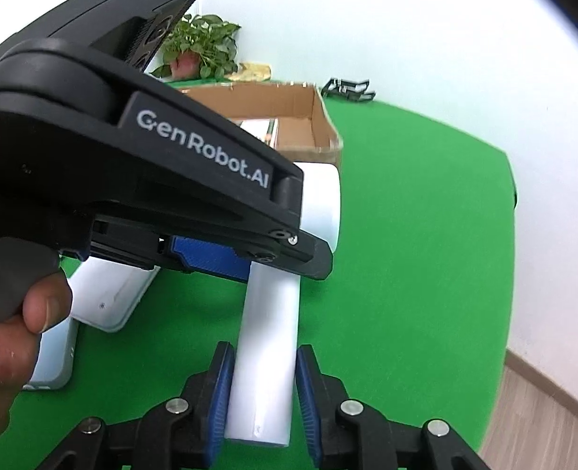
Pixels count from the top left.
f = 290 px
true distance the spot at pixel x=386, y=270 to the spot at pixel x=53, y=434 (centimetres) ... 28.2
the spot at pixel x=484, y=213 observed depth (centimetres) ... 33.4
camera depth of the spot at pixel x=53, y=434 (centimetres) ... 10.5
